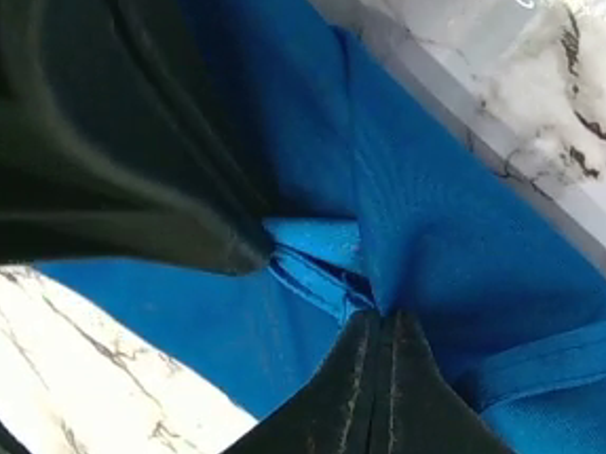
Depth to pixel (199, 5), please. Answer: 0.164 meters
Depth to pixel (17, 5), please. Answer: 0.075 meters
Depth to pixel (501, 153), please. Answer: 0.149 meters
Depth to pixel (271, 207), please. Answer: 0.165 meters
Depth to pixel (131, 368), please. Answer: 0.247 meters
Depth to pixel (45, 191), please. Answer: 0.141 meters
How far is pixel (43, 355) from me, looking through this camera? Answer: 0.271 meters
